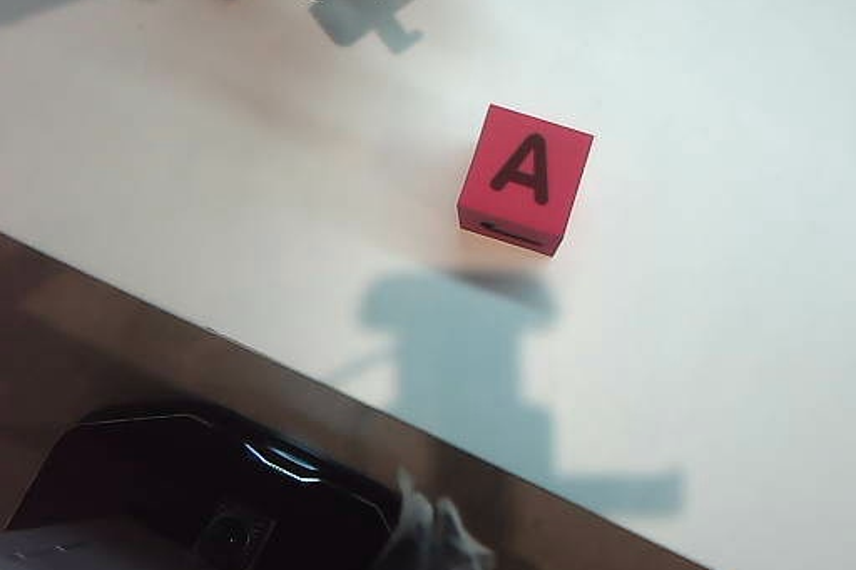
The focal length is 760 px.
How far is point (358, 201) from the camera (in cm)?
39.0
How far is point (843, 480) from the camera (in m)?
0.37
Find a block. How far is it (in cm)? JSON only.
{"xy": [525, 171], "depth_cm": 34.3}
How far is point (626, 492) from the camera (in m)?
0.37
